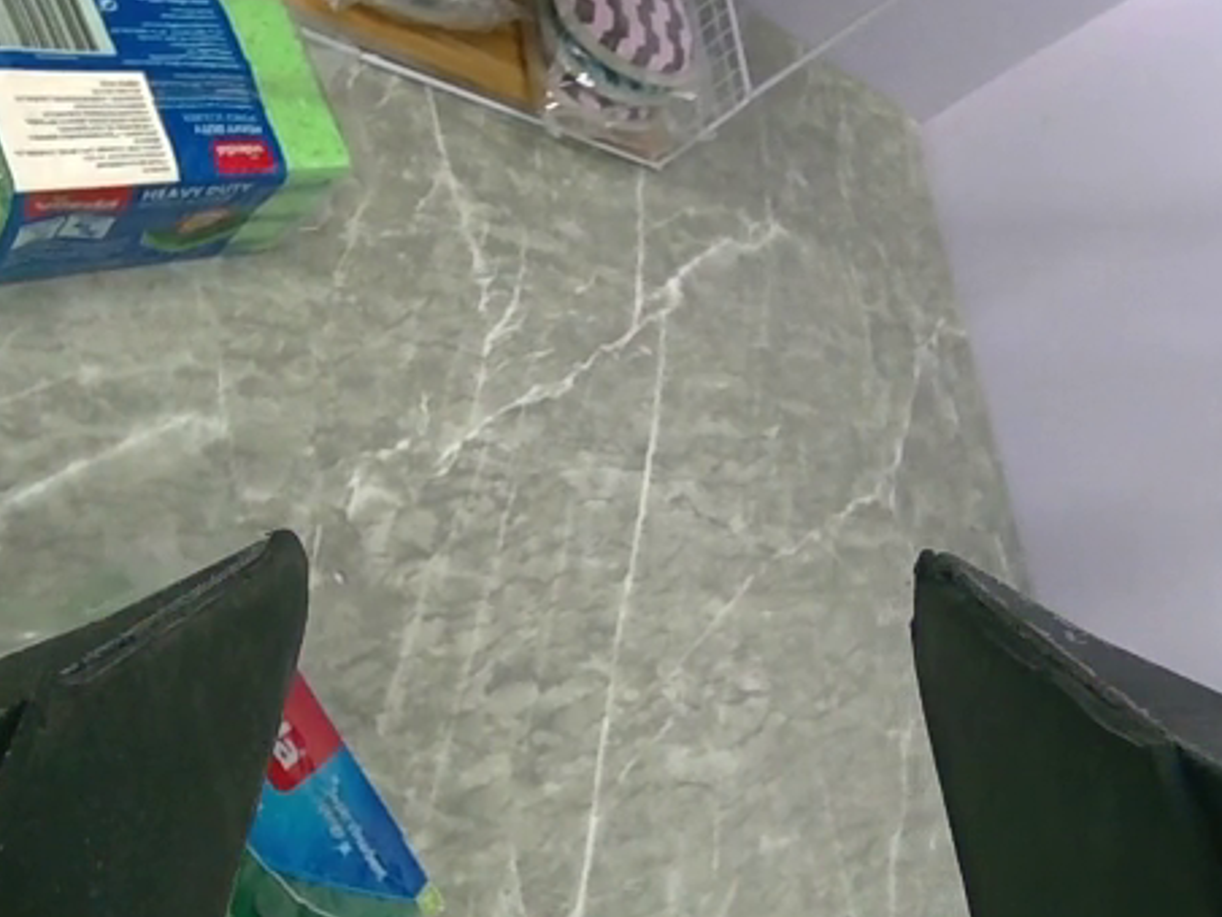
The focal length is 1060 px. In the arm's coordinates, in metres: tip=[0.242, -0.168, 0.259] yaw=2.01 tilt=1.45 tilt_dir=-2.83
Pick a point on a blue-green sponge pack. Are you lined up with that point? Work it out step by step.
Blue-green sponge pack: pixel (90, 120)
Where the gripper would land if lowered straight down: (17, 799)
Gap right in the picture ≈ -0.053 m (measured in the arm's xy plane; from this camera angle, the point appears right of the landing spot)
Gap up in the picture ≈ 0.179 m
Picture right, in the arm's axes = (cos(yaw), sin(yaw)) = (cos(2.01), sin(2.01)) = (-0.425, 0.905)
Picture up, in the arm's axes = (-sin(yaw), cos(yaw)) = (-0.905, -0.425)
Move = gap right * picture right + gap up * picture up = -0.053 * (-0.425, 0.905) + 0.179 * (-0.905, -0.425) = (-0.139, -0.124) m
New position = tip + move = (0.242, -0.168) + (-0.139, -0.124) = (0.103, -0.292) m
Distance to move = sqrt((-0.139)^2 + (-0.124)^2) = 0.186 m
Lined up (within 0.02 m)? 0.186 >= 0.02, so no
